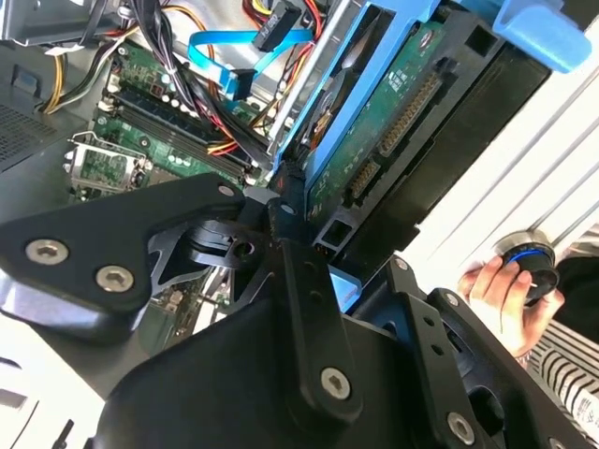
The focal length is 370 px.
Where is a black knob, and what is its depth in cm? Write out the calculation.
Position in the image: (535, 257)
Endpoints: (520, 245), (551, 290)
Apparent span = √((551 - 520)² + (290 - 245)²) = 55 px
True span ≈ 6.1 cm
Depth = focal length × true span / apparent span = 370 × 6.1 / 55 = 41.0 cm
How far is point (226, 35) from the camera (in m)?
0.235
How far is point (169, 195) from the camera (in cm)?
9.4
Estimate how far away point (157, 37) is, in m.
0.259
